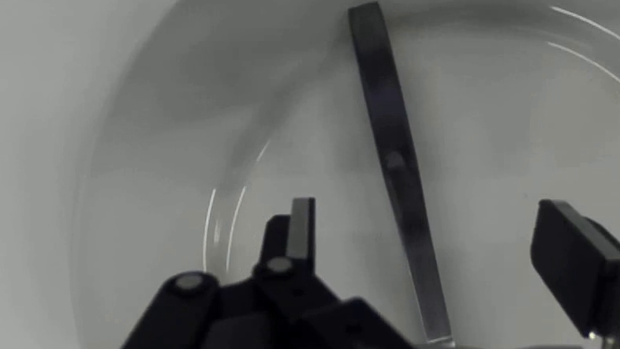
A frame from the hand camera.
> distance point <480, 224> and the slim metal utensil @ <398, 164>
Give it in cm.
4.0cm
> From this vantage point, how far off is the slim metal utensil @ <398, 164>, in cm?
16.9cm
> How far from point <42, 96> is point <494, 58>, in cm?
15.0cm
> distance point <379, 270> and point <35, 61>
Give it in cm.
13.5cm
